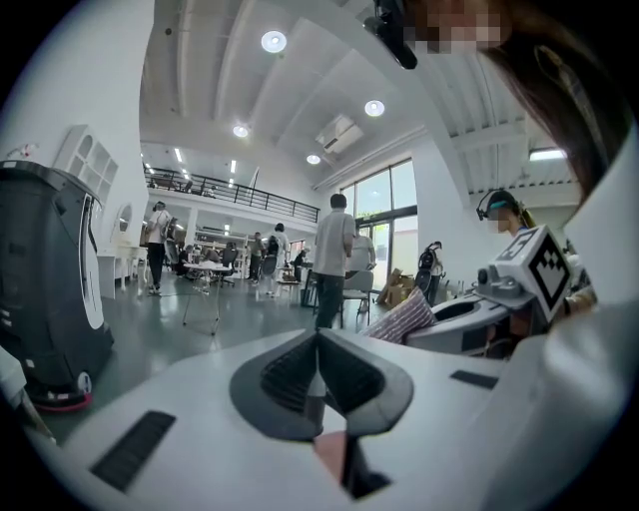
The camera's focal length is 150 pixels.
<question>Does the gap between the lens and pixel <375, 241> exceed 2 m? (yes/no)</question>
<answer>Yes</answer>
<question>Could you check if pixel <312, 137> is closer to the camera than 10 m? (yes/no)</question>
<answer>Yes</answer>
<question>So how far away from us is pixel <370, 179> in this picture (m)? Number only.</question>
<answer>5.22</answer>
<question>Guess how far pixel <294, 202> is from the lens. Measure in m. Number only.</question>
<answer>6.31</answer>
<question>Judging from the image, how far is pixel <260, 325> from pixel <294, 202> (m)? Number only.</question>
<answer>5.62</answer>
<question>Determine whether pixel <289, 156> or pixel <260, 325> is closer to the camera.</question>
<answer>pixel <260, 325></answer>
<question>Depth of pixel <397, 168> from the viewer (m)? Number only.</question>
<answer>4.28</answer>
